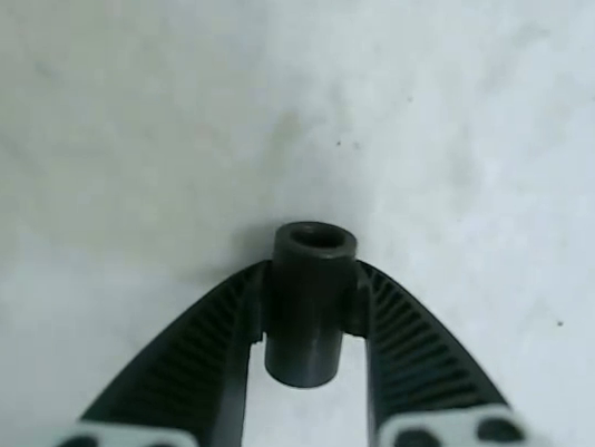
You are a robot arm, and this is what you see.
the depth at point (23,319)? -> ~152 millimetres.
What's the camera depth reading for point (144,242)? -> ~143 millimetres.
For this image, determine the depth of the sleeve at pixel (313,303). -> ~122 millimetres.
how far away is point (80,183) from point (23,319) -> ~47 millimetres.
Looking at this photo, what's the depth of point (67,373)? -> ~159 millimetres.
